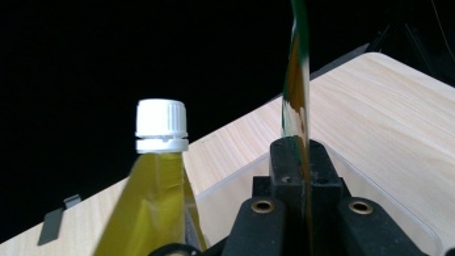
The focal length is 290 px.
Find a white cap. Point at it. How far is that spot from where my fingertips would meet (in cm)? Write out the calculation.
Where the fingertips would meet: pixel (288, 156), depth ≈ 11.2 cm
White cap: pixel (160, 133), depth ≈ 11.2 cm
Forward = object depth − fingertip depth = 11.2 − 11.2 = 0.0 cm
Right of the fingertips ≈ -5.0 cm
Down from the fingertips ≈ -0.9 cm
Total distance = √(forward² + right² + down²) = √(0.0² + (-5.0)² + (-0.9)²) = 5.1 cm
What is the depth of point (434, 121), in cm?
33.6
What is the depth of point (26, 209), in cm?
76.5
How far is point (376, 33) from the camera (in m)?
1.232
